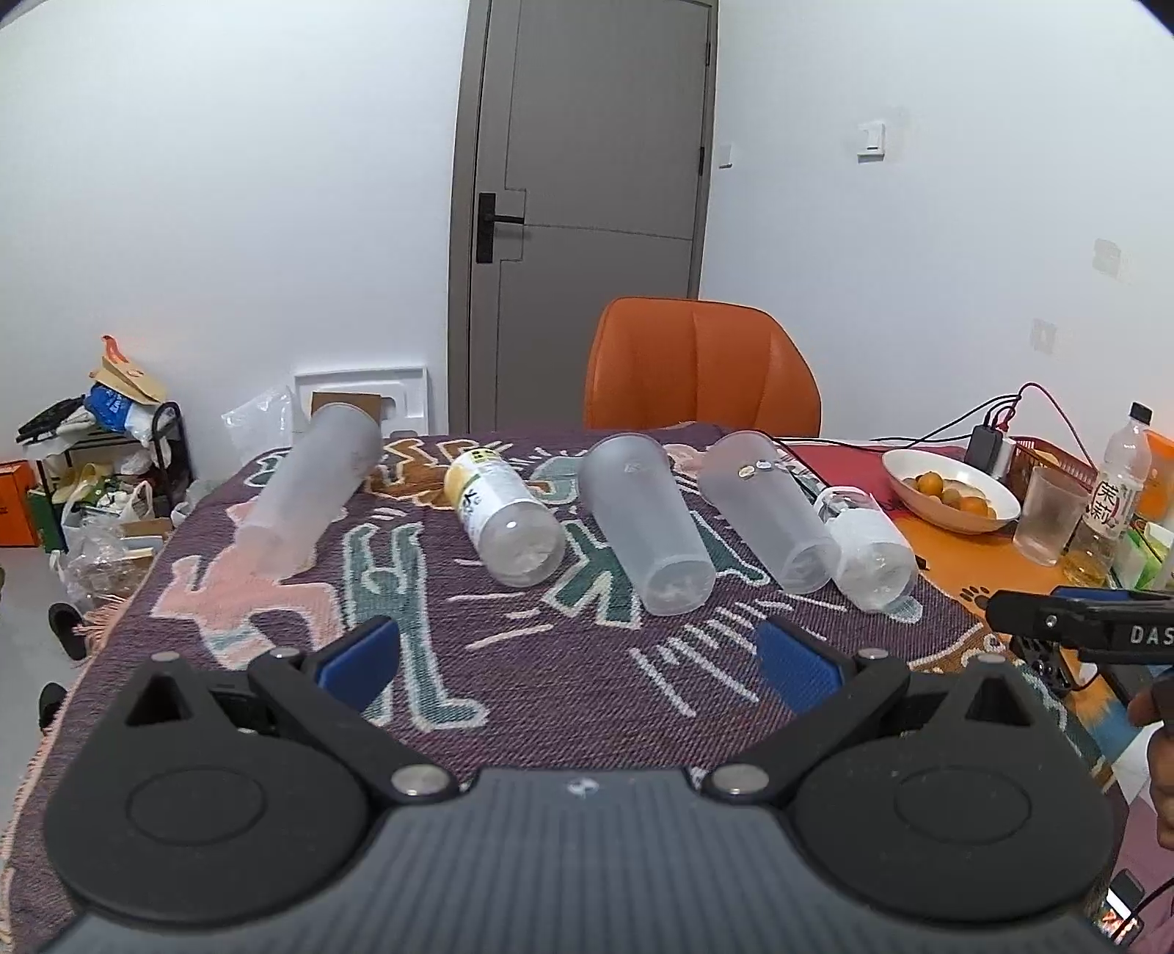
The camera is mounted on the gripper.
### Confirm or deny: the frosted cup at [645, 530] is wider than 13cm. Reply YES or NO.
NO

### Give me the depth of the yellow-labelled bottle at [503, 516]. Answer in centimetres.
36.6

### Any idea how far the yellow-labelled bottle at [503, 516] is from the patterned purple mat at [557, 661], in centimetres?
10.5

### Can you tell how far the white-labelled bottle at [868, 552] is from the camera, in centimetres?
36.0

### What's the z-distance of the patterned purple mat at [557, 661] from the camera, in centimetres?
31.8

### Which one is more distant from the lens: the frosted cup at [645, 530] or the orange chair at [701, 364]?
orange chair

